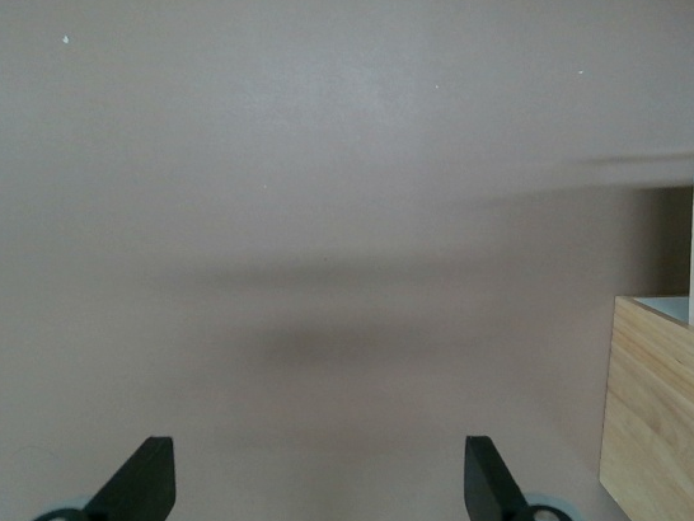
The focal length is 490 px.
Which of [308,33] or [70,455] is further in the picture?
[70,455]

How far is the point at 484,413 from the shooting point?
633mm

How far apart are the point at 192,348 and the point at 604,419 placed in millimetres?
539

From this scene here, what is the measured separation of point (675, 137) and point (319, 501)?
24.92 inches

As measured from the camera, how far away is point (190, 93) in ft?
1.790

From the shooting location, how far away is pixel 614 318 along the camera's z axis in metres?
0.609

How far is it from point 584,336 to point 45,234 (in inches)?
26.17

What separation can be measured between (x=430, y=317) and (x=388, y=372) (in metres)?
0.089

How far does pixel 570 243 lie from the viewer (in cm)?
58.8

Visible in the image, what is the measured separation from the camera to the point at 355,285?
1.953 feet

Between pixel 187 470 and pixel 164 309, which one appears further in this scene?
pixel 187 470

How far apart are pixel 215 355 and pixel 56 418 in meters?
0.225

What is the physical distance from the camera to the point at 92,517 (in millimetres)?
114

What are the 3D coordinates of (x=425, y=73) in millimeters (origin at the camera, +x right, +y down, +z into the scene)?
(87, -208, 544)

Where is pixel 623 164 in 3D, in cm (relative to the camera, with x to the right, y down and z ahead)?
(32.3, -11.2, 56.8)

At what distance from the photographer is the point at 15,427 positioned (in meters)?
0.629

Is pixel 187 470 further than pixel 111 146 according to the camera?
Yes

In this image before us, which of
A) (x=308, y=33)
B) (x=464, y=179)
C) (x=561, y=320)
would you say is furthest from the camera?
(x=561, y=320)

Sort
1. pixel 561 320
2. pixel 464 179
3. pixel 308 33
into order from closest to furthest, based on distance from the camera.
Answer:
pixel 308 33 → pixel 464 179 → pixel 561 320

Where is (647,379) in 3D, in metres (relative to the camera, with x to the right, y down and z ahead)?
(0.339, 0.134, 0.548)

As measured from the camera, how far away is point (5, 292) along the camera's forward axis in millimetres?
591

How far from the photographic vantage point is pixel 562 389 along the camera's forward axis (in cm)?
62.7

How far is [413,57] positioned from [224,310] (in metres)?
0.366
